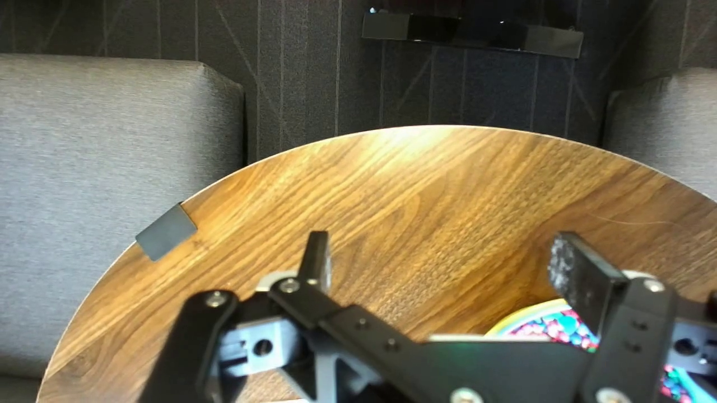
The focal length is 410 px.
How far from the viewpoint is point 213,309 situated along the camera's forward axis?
103 mm

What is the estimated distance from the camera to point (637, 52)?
1.25 m

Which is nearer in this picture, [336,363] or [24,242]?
[336,363]

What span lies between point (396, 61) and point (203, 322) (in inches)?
52.32

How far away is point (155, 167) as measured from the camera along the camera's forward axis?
1.03 meters

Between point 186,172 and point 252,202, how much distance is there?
0.81 metres

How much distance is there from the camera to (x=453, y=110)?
52.39 inches

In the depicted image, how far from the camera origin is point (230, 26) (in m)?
1.37

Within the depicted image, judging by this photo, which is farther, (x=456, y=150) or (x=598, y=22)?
(x=598, y=22)

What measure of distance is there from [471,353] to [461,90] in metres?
1.32

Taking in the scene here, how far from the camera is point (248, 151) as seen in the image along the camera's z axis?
56.04 inches

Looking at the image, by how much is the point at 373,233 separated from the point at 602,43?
128.4 cm

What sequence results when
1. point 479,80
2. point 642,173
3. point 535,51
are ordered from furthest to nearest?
point 479,80
point 535,51
point 642,173

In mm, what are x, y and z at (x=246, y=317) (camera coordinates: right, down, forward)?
(-31, 30, 110)

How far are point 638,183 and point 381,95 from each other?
1109mm

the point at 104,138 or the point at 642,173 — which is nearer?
the point at 642,173

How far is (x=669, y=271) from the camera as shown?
12.03 inches

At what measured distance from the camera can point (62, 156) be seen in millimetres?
1053

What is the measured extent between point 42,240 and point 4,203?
14.0 centimetres

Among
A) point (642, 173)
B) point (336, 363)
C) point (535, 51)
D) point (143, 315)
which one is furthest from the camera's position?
point (535, 51)

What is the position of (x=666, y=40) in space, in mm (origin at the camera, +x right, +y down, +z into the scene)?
(917, -490, 1237)

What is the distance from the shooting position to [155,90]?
1.01 m

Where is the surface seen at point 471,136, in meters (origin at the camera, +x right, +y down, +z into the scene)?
(0.083, -0.050, 0.309)
